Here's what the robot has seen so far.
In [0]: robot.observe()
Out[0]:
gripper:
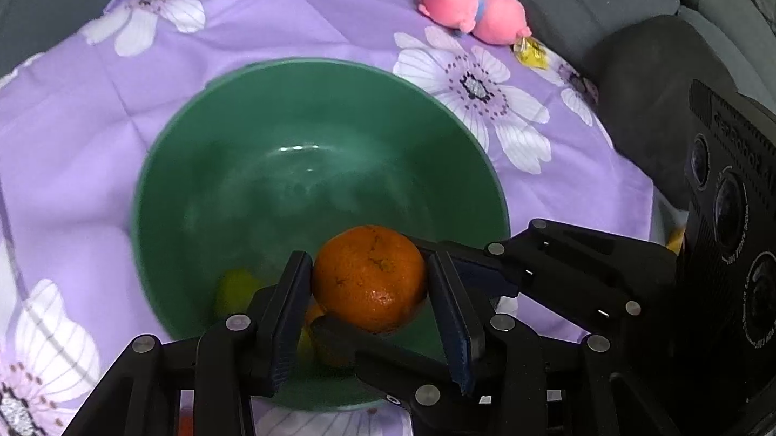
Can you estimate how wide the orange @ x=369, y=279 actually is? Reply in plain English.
The true width of the orange @ x=369, y=279 is 4.0 cm.

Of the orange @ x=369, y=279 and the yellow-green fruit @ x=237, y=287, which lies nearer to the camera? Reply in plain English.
Between the orange @ x=369, y=279 and the yellow-green fruit @ x=237, y=287, the one closer to the camera is the orange.

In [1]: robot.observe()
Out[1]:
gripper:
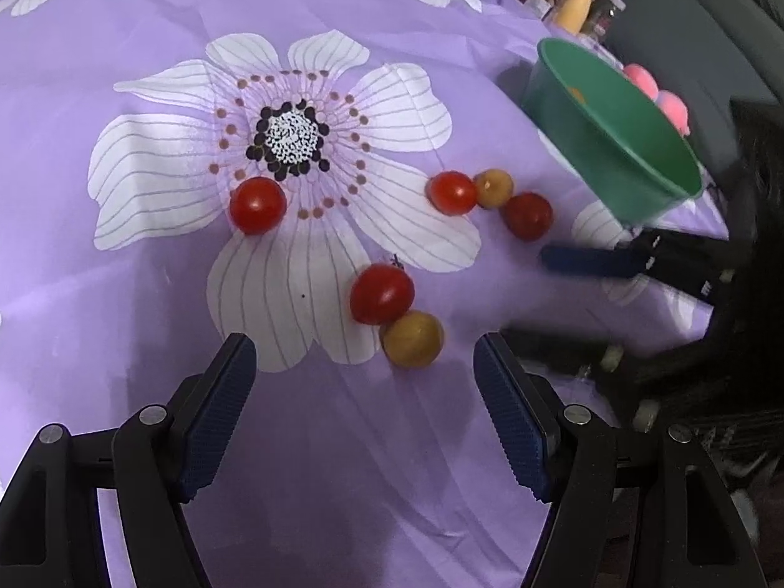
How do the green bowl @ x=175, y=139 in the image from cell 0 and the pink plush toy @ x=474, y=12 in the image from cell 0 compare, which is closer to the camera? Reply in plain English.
Between the green bowl @ x=175, y=139 in the image from cell 0 and the pink plush toy @ x=474, y=12 in the image from cell 0, the one more in the foreground is the green bowl.

